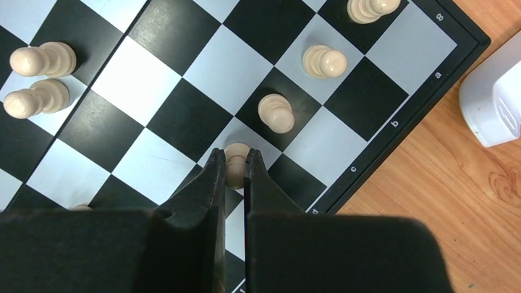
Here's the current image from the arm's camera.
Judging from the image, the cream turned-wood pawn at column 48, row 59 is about 2.6 centimetres long.
